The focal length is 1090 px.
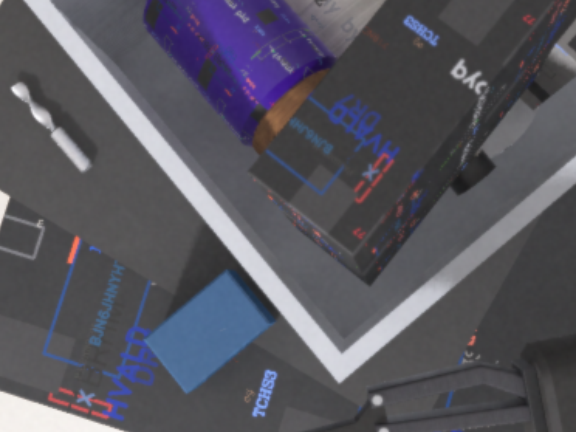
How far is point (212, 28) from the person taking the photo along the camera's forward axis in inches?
23.53

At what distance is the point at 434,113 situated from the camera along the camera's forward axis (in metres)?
0.421

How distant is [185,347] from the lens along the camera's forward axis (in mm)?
672

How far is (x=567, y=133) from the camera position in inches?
28.27

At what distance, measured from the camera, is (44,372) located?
73.2cm

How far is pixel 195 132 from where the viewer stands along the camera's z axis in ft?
2.403

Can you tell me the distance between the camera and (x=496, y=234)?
0.551 meters

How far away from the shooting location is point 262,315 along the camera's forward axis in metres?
0.671

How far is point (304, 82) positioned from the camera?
586 mm
